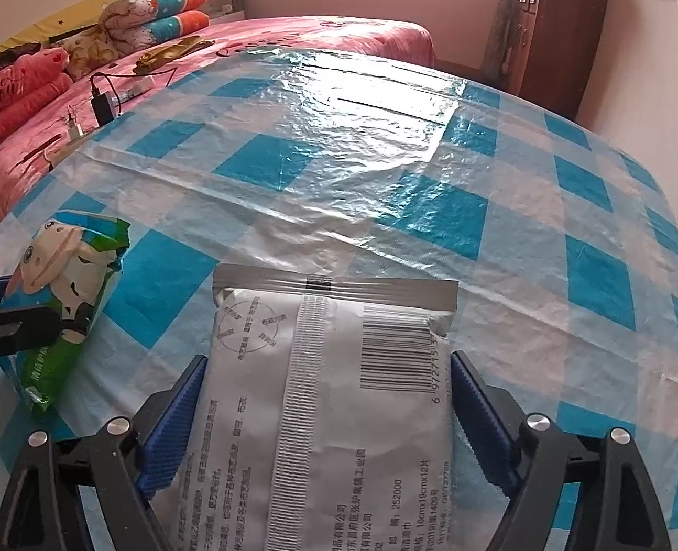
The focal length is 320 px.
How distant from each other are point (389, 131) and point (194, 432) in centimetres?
23.0

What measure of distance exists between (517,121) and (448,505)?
1.077 feet

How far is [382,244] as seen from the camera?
158 millimetres

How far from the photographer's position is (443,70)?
2.027 m

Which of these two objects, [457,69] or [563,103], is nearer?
[563,103]

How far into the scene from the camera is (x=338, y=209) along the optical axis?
0.173m

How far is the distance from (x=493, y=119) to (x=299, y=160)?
197 mm

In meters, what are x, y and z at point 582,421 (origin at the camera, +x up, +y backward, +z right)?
(-0.065, -0.102, 0.109)

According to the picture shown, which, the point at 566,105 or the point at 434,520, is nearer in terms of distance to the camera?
the point at 434,520

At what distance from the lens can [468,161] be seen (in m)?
0.208

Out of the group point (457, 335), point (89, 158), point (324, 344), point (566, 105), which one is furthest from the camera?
point (566, 105)

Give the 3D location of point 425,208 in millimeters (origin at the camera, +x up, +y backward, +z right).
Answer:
(38, -175, 49)

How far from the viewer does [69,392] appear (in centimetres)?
10.4

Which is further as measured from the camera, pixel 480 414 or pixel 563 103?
pixel 563 103

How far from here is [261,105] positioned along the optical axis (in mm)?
256

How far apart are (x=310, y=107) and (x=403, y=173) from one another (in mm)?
118

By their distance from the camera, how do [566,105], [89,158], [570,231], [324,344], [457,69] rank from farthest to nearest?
[457,69] > [566,105] > [89,158] > [570,231] > [324,344]

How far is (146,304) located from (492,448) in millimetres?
151

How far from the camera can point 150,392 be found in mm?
109

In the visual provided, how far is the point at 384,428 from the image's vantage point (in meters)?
0.085

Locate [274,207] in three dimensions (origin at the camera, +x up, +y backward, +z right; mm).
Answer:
(37, -173, -35)

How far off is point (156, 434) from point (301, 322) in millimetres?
58

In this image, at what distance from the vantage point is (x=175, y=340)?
12.5 cm
